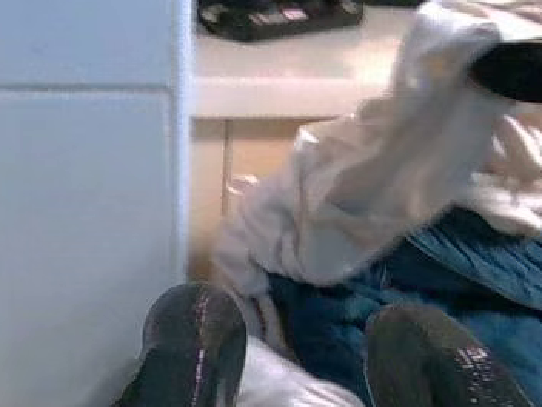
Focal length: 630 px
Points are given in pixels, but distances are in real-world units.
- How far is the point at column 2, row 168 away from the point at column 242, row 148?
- I'd say 12.6 inches.
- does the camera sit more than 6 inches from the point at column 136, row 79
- yes
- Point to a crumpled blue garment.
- column 478, row 290
